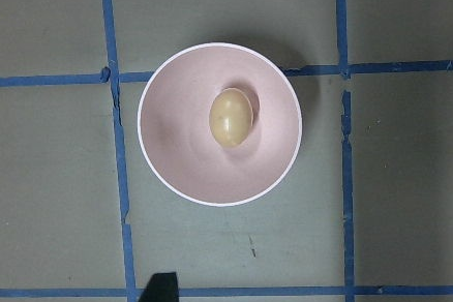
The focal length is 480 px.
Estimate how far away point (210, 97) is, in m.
0.490
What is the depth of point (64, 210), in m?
0.518
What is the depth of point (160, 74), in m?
0.431
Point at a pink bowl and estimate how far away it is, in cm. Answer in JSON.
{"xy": [204, 172], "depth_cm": 47.5}
